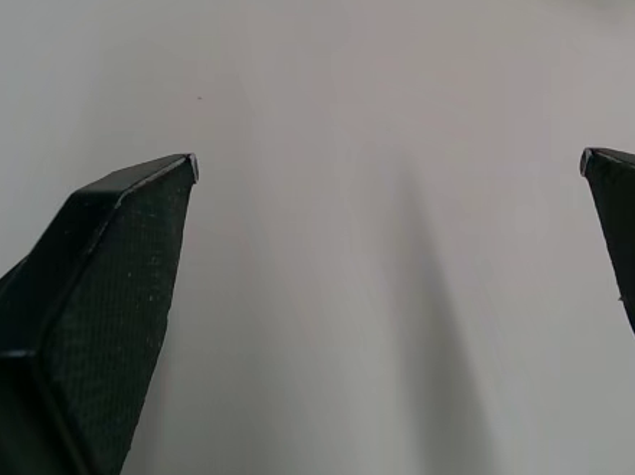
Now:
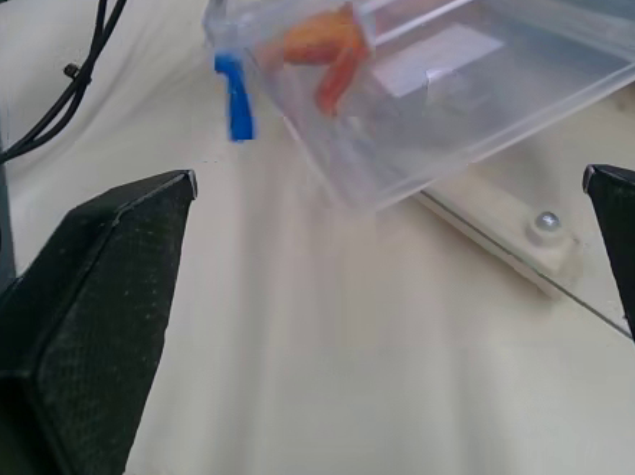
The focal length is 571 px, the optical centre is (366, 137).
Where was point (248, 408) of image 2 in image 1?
out of view
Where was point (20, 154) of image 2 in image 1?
out of view
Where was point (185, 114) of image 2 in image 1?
out of view
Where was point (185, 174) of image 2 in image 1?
on the gripper
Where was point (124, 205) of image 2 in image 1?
on the gripper
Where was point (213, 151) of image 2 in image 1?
out of view
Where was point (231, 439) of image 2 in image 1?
out of view
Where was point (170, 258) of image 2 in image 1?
on the gripper
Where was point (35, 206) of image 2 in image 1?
out of view
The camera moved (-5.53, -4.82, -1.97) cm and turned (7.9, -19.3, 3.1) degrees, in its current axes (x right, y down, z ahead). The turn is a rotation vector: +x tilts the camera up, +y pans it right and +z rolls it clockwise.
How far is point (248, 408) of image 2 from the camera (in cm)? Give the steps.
Match in image 1: out of view, so can't triangulate
Estimated depth ~ 22.3 cm
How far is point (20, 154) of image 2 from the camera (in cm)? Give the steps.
Match in image 1: out of view, so can't triangulate
Estimated depth ~ 37.7 cm
